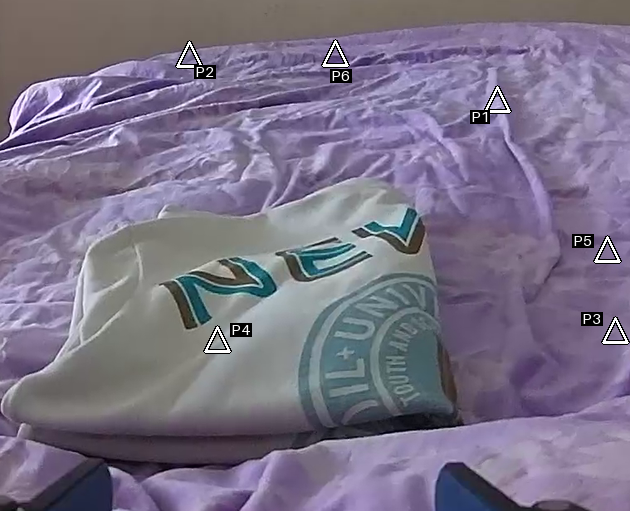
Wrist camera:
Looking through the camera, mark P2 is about 50.6in away.
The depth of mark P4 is 14.7in.
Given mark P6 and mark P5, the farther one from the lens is mark P6.
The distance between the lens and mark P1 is 33.0in.
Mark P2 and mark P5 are 40.9in apart.
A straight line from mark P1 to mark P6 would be 19.1in long.
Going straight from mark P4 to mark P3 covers 10.1in.
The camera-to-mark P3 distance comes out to 14.8in.
